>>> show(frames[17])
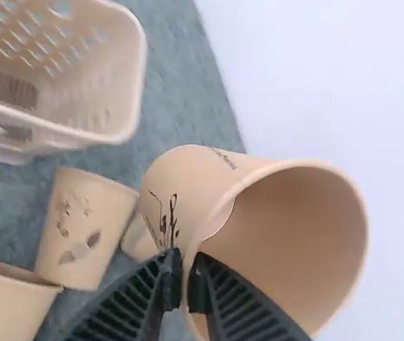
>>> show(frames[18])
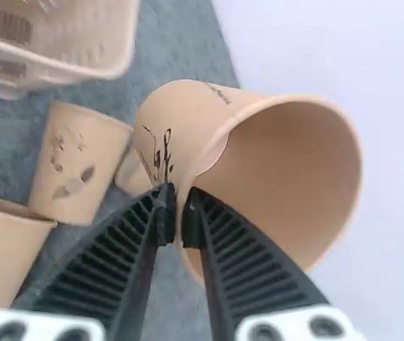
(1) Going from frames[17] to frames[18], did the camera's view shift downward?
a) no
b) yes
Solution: b)
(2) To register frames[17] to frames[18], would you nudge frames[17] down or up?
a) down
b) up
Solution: b)
